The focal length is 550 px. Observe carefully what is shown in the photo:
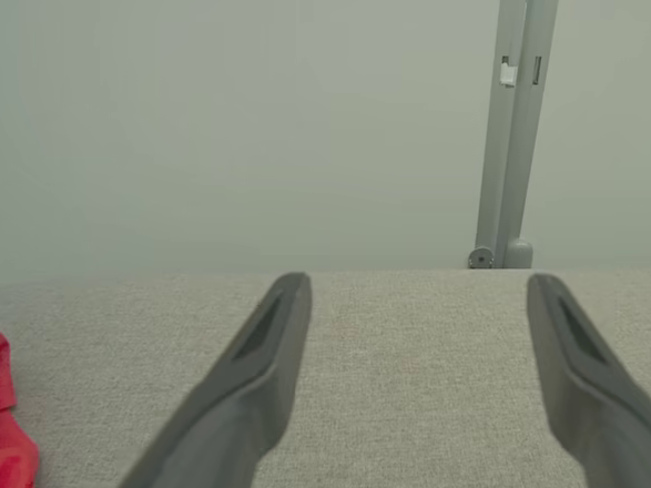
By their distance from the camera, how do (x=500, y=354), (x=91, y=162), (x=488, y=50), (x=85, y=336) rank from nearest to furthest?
(x=500, y=354), (x=85, y=336), (x=488, y=50), (x=91, y=162)

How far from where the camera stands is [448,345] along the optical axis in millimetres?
353

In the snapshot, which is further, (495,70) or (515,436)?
(495,70)

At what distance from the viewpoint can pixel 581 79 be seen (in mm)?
663

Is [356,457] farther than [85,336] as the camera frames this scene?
No

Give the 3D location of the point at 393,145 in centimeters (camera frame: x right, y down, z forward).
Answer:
(9.0, -12.8, 70.5)

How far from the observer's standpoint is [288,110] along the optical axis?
692mm

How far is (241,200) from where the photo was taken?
0.749 meters

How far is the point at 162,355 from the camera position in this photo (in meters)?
0.364

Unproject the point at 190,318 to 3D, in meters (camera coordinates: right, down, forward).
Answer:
(-0.095, 0.054, 0.403)

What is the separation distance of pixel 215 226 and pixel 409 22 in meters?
0.367

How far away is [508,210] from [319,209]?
265mm

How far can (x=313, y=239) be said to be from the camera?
76.9 centimetres

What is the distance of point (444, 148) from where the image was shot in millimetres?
701

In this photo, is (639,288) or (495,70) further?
(495,70)

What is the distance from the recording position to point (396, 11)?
2.080ft

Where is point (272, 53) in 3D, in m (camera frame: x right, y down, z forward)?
(-0.060, -0.226, 0.664)

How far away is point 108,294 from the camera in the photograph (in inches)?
17.65

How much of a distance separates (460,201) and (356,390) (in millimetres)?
472

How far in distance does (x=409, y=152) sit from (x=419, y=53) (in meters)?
0.122

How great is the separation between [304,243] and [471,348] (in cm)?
44.8

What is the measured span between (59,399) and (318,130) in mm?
462

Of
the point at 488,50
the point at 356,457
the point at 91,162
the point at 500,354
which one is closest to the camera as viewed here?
the point at 356,457
